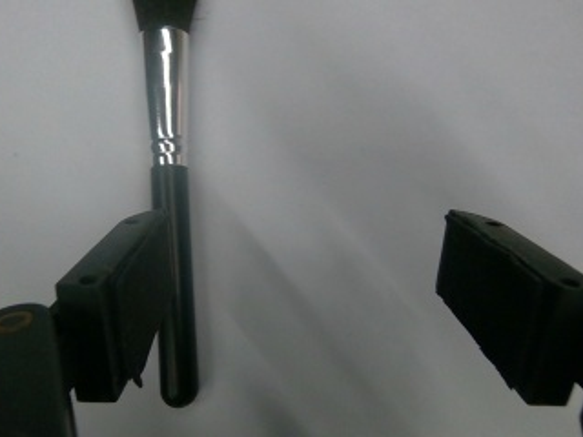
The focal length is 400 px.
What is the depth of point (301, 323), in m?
0.131
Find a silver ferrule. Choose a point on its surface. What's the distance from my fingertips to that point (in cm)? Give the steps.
Where the fingertips would meet: pixel (301, 248), depth ≈ 11.2 cm
Silver ferrule: pixel (164, 40), depth ≈ 12.9 cm
Ahead = object depth − fingertip depth = 12.9 − 11.2 = 1.7 cm
Right of the fingertips ≈ -4.3 cm
Down from the fingertips ≈ -6.7 cm
Straight-line distance = √(ahead² + right² + down²) = √(1.7² + (-4.3)² + (-6.7)²) = 8.1 cm
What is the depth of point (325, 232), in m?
0.133
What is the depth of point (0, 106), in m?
0.137
